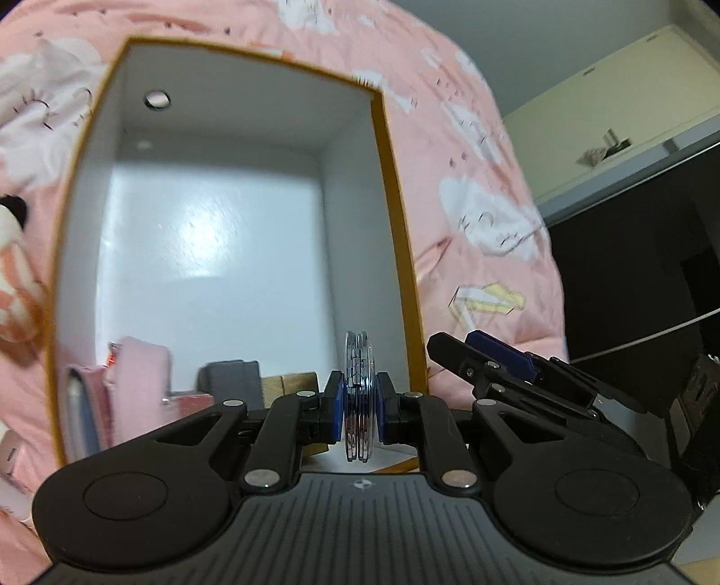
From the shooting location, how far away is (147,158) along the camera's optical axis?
0.238 meters

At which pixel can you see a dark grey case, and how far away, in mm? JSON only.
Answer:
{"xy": [229, 375], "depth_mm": 188}

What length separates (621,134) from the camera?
1.369 meters

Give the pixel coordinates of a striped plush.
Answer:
(14, 279)

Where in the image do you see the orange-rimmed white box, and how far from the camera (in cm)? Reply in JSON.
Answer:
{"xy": [396, 216], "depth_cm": 23.9}

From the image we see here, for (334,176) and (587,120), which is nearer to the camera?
(334,176)

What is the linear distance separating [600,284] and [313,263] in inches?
70.51

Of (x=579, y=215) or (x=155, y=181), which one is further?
(x=579, y=215)

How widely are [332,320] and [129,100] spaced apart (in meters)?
0.272

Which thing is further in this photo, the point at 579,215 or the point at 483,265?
the point at 579,215

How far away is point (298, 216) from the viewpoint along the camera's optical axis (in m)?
0.316

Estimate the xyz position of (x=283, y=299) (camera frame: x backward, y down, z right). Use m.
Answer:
(-0.290, -0.001, -0.069)

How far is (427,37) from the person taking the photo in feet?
3.038

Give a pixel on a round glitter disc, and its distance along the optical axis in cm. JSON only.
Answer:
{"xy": [358, 355], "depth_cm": 15.3}

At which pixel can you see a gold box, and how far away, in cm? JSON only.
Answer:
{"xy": [293, 383], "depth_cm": 22.7}

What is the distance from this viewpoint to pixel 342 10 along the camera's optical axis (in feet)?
1.975

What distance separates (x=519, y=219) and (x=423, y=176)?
0.200m

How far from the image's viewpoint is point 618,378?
1.312m

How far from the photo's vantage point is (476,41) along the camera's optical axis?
153.1cm

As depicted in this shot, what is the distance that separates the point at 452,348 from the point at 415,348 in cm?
3.7

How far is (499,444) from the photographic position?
73 mm

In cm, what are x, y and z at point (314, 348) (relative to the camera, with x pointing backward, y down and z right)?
(-29.5, 4.3, -4.2)
